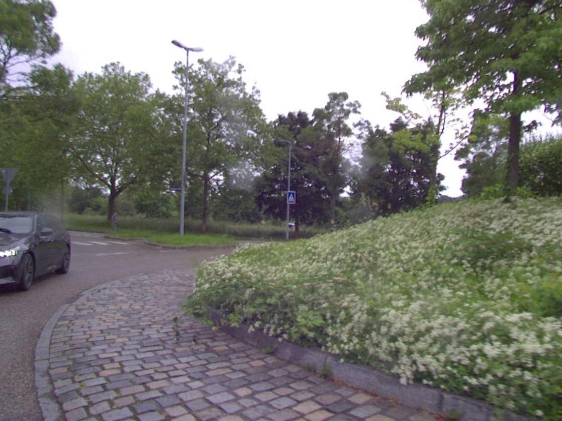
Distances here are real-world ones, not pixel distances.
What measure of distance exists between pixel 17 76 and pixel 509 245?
61.5 feet

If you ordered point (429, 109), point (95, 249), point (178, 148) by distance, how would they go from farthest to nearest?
1. point (178, 148)
2. point (95, 249)
3. point (429, 109)

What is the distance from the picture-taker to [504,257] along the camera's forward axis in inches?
217

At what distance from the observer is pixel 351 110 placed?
94.0 ft

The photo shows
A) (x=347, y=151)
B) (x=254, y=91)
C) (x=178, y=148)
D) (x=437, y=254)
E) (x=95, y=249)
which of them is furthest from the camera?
(x=254, y=91)

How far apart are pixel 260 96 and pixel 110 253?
67.2 ft

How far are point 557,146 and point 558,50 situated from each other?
19.5ft

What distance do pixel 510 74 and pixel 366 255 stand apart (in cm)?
333

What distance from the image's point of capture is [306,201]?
38519 mm

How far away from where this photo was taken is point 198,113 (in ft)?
114

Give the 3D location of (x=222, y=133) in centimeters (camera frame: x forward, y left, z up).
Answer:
(3450, 415, 530)

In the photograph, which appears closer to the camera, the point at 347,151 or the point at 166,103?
the point at 347,151

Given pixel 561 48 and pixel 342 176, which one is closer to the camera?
pixel 561 48

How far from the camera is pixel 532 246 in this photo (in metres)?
5.56

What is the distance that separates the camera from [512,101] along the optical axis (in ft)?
23.5

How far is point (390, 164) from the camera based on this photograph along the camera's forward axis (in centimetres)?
3286

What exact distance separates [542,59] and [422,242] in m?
2.74

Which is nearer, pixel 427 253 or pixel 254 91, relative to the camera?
pixel 427 253

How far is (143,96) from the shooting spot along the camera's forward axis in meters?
47.0

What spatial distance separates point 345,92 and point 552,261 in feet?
81.2

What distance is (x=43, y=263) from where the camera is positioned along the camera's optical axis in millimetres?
10330

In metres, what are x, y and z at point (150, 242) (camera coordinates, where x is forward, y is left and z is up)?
(24.97, 6.58, -1.53)

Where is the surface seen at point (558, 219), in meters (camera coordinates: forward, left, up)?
(5.97, -3.39, -0.10)
